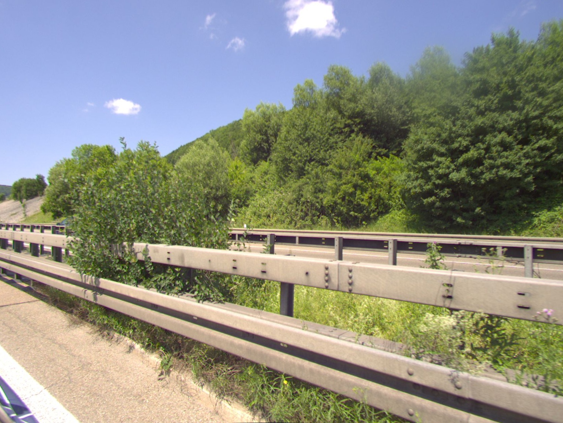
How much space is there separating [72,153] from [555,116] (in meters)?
65.4

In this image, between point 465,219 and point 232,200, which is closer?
point 232,200

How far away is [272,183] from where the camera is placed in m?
38.2

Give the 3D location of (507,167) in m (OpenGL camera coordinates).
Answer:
(12.63, 2.37, -19.81)

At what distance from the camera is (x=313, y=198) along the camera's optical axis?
28.5 meters

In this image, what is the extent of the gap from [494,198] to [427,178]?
3911 mm

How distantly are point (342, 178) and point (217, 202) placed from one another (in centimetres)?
2367

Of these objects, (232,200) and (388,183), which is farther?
(388,183)

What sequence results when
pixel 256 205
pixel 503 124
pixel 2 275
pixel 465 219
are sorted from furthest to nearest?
pixel 256 205, pixel 465 219, pixel 503 124, pixel 2 275

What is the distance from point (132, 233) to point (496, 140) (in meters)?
20.4

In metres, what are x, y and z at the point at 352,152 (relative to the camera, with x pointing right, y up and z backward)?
(5.45, 4.45, -27.32)

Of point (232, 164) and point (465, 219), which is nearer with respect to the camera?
point (465, 219)

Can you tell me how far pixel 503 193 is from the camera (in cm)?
2307

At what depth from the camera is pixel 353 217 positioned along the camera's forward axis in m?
26.6

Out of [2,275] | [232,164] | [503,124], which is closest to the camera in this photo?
[2,275]

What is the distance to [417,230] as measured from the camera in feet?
75.5

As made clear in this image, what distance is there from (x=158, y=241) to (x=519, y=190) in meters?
20.5

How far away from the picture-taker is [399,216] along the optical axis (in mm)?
25292

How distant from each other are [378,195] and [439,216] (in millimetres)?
4447

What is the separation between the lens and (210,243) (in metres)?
4.38

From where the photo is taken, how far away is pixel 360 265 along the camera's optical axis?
11.0m

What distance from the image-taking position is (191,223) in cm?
404

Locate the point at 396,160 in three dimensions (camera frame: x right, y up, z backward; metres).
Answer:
(9.05, 3.89, -27.75)
